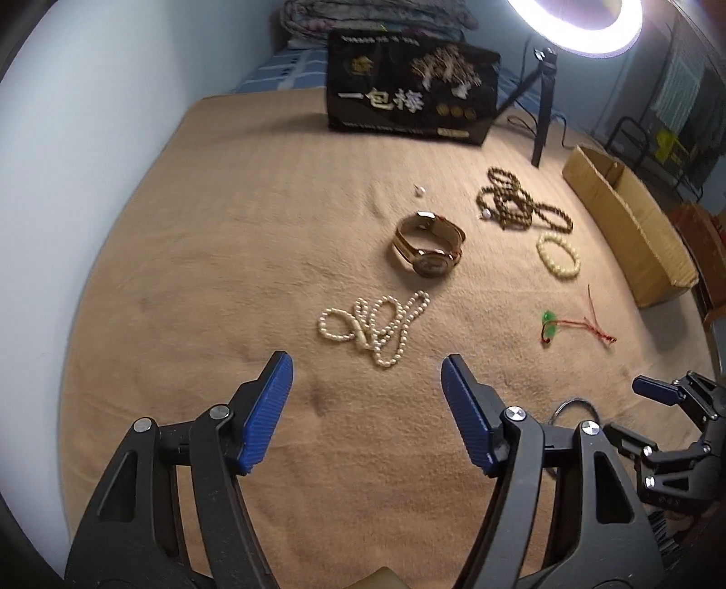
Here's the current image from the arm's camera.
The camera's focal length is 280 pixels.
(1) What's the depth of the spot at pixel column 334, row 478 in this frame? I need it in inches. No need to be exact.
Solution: 6
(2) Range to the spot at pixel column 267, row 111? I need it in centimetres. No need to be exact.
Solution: 38
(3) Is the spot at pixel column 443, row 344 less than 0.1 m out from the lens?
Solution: Nope
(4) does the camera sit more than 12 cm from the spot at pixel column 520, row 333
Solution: Yep
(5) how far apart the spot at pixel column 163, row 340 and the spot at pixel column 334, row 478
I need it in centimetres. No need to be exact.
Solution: 17
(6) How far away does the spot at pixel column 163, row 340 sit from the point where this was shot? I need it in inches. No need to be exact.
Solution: 7
